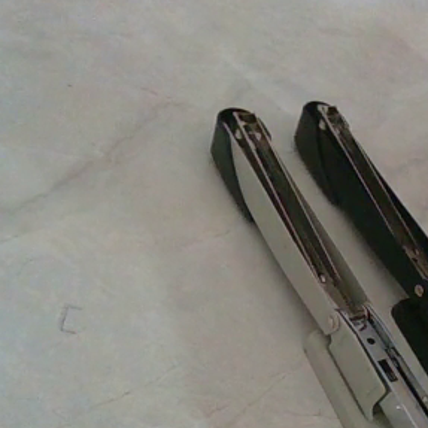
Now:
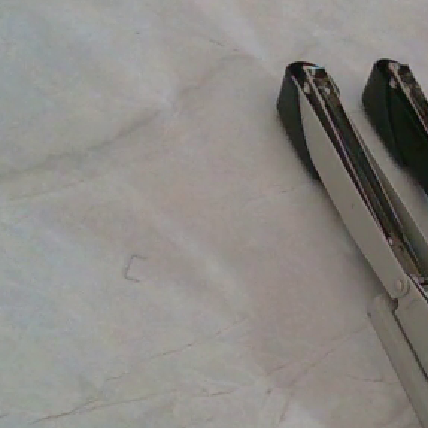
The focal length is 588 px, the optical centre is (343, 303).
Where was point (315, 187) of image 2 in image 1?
[250, 229]
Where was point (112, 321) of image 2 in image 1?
[49, 374]
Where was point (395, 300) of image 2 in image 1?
[329, 336]
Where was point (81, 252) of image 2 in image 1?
[15, 308]
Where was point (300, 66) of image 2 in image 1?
[231, 113]
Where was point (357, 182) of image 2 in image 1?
[288, 224]
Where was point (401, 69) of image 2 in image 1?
[330, 110]
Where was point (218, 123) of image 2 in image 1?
[152, 170]
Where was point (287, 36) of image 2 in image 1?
[220, 81]
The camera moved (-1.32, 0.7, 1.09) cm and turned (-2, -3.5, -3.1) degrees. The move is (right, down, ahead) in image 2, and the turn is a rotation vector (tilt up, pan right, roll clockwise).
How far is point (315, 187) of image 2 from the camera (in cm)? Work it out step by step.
Same point in image 1: (250, 229)
Lens distortion: small
With the camera's turn undone = (250, 229) rotated by (2, 3.5, 3.1) degrees = (291, 205)
Parallax in x = 291 - 315 = -24 px
Pixels from centre = 291 - 343 = -52 px
Depth = (focal length * move right - pixels from centre * move ahead) / parallax = (588 * (-1.32) - (-52) * 1.09) / (-24) = (-776.16 - (-56.68)) / (-24) = -719.48 / (-24) = 30.0 cm
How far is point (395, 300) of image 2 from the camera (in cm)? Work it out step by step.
Same point in image 1: (329, 336)
Lens distortion: small
With the camera's turn undone = (329, 336) rotated by (2, 3.5, 3.1) degrees = (364, 316)
Parallax in x = 364 - 395 = -31 px
Pixels from centre = 364 - 343 = 21 px
Depth = (focal length * move right - pixels from centre * move ahead) / parallax = (588 * (-1.32) - 21 * 1.09) / (-31) = (-776.16 - 22.89) / (-31) = -799.05 / (-31) = 25.8 cm
